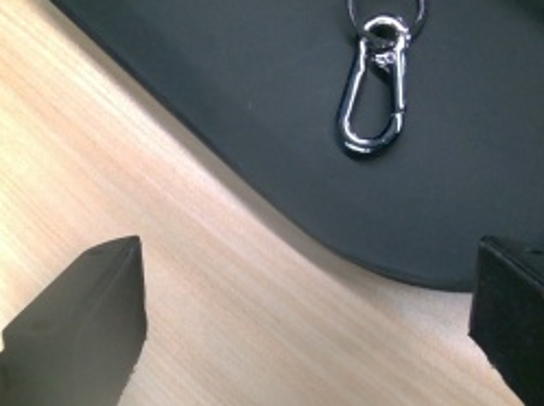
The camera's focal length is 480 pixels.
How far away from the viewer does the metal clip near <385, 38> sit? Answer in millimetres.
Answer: Its depth is about 169 mm.
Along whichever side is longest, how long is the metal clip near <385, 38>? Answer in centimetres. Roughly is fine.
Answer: That's around 5 cm.
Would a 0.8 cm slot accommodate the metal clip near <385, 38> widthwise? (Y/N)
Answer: N
